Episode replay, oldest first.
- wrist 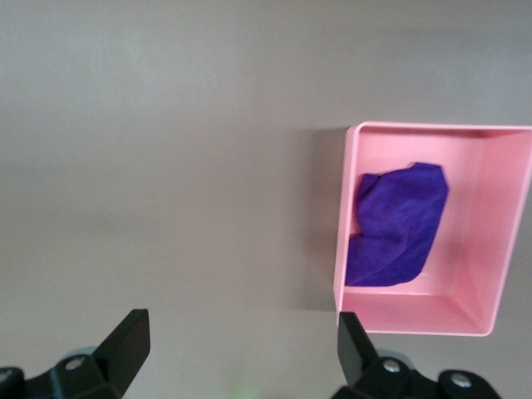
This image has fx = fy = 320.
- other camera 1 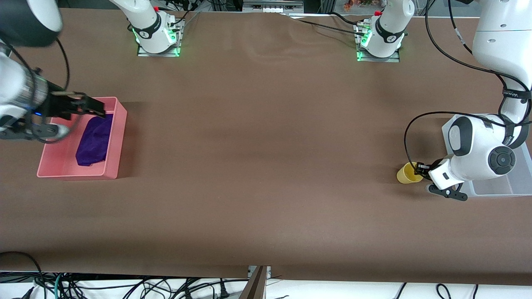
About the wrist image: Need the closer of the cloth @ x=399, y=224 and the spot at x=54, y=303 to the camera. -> cloth @ x=399, y=224
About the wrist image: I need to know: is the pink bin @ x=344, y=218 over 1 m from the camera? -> nope
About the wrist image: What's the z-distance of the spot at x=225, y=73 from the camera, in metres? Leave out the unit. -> 0.501
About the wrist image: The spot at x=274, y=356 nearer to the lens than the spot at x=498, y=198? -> nope
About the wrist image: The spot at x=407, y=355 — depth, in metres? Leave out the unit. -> 0.629
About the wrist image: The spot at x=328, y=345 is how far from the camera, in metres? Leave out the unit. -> 0.629
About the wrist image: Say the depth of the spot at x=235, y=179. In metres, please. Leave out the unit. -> 0.545
